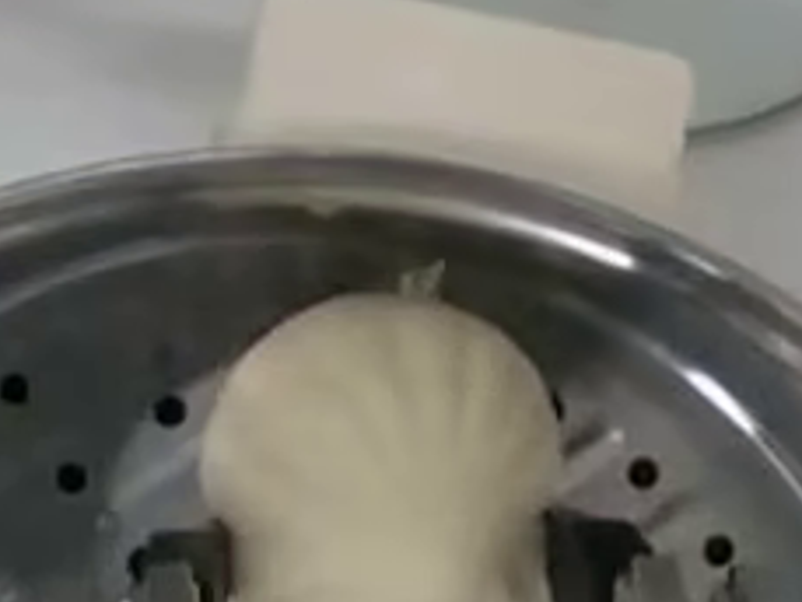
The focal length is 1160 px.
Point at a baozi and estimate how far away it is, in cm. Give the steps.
Position in the image: (376, 449)
Endpoints: (201, 467), (565, 467)
Size in the image = 565 - 201 = 364 px
Real size ≈ 7.4 cm
Depth = focal length × real size / size in the image = 1160 × 7.4 / 364 = 23.6 cm
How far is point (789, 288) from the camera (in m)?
0.398
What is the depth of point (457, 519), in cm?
22.4
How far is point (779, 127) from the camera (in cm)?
40.1
